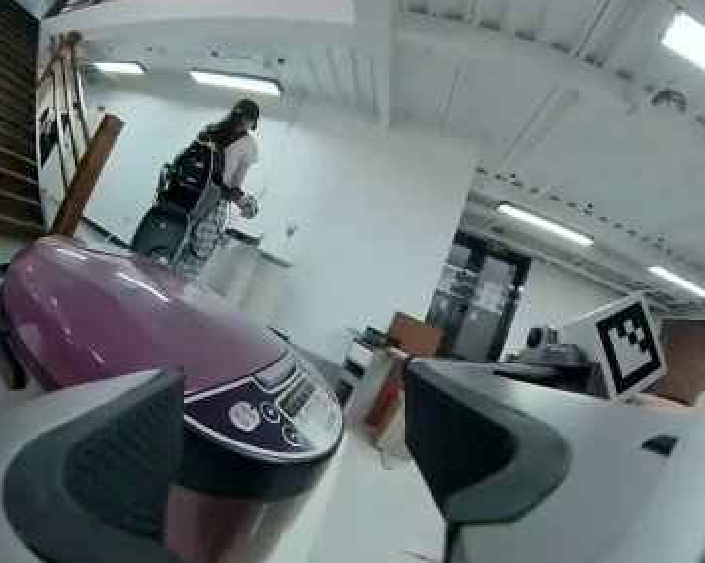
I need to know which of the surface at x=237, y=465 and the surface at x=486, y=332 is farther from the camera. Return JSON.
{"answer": "surface at x=486, y=332"}
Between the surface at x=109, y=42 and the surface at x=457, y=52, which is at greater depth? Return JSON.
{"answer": "surface at x=109, y=42"}
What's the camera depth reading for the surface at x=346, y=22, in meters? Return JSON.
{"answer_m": 1.51}
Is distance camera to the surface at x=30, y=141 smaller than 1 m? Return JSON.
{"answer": false}
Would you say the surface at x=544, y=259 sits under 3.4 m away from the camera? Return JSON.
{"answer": false}
